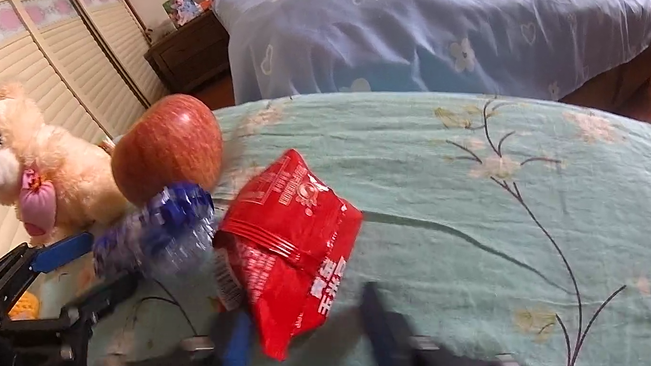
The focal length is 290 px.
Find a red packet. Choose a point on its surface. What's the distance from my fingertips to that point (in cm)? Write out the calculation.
Where the fingertips would meet: pixel (309, 293), depth: about 12.9 cm
Red packet: pixel (292, 261), depth: about 10.6 cm
Forward = object depth - fingertip depth = 10.6 - 12.9 = -2.3 cm
Right of the fingertips: about -0.7 cm
Down from the fingertips: about -1.9 cm
Distance = sqrt(forward^2 + right^2 + down^2) = sqrt((-2.3)^2 + (-0.7)^2 + (-1.9)^2) = 3.1 cm
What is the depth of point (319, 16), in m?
0.276
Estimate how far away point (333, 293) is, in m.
0.127
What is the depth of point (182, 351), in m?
0.079
